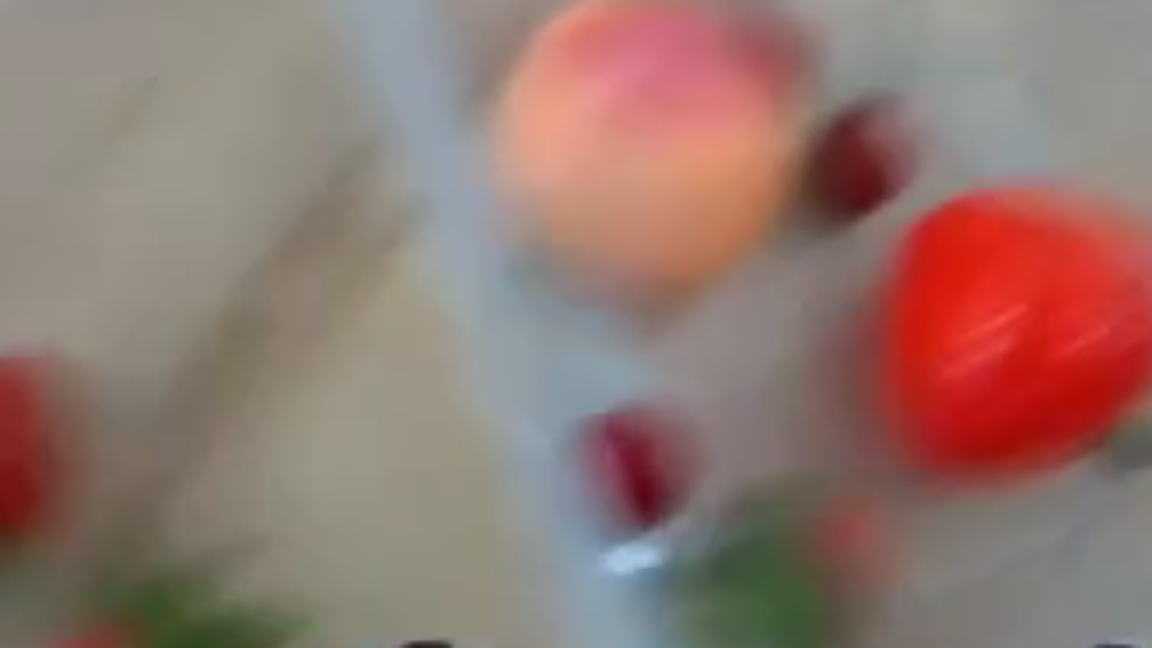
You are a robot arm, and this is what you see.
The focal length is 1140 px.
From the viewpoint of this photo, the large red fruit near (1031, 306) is 21 centimetres away.
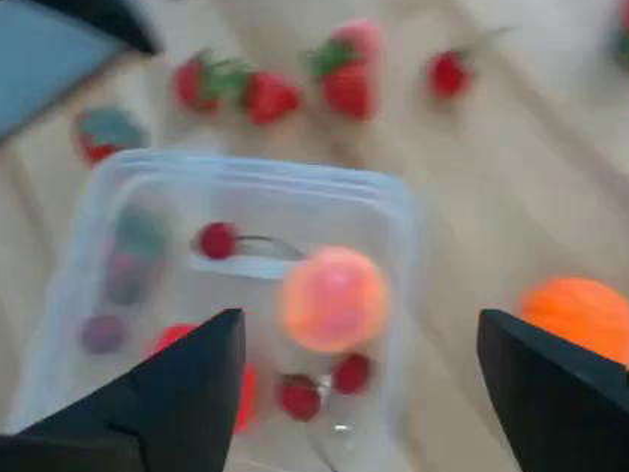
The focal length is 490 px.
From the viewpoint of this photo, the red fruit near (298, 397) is 25 centimetres away.
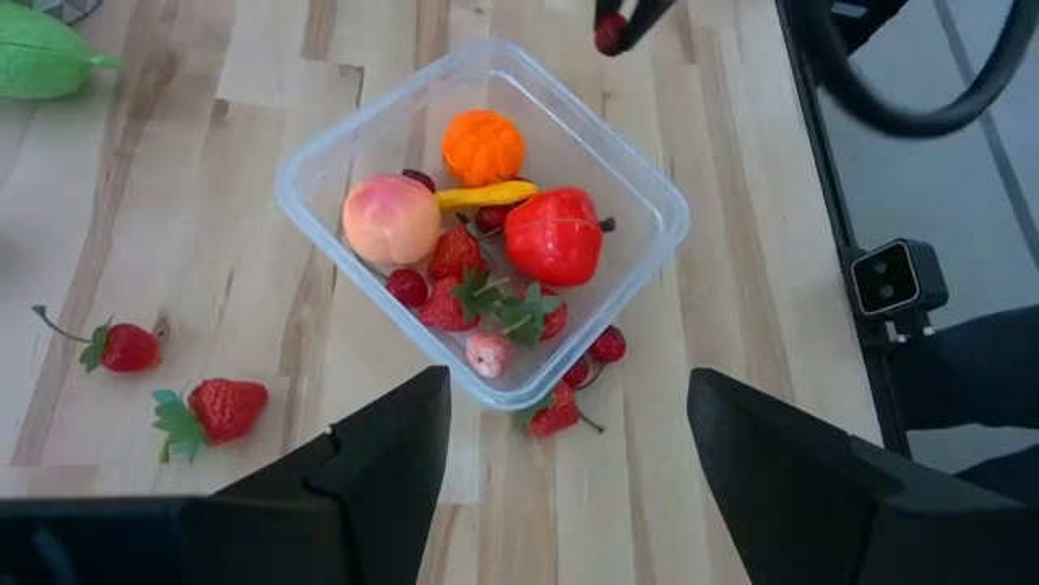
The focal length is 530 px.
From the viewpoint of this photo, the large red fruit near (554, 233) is 30 centimetres away.
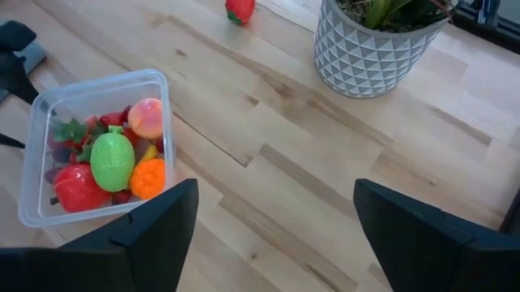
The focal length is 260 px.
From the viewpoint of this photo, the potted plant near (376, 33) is 26 centimetres away.
